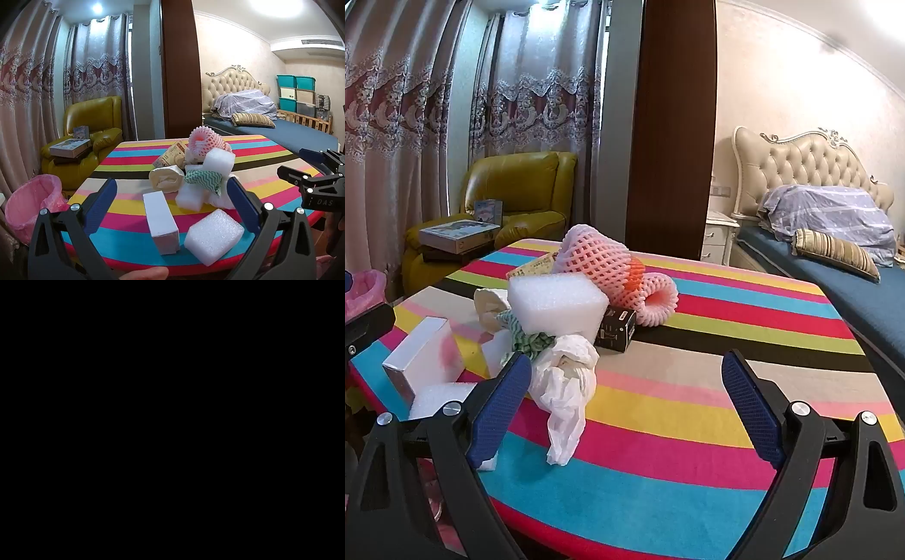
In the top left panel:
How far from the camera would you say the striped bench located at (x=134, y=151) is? I'd estimate 0.559 m.
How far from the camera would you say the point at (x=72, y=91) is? I'd estimate 1.484 m.
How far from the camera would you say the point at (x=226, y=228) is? I'd estimate 0.138 m.
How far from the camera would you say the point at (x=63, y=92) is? I'd estimate 1.354 m.
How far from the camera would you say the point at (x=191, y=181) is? I'd estimate 0.249 m.
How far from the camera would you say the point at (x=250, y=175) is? I'd estimate 0.329 m.
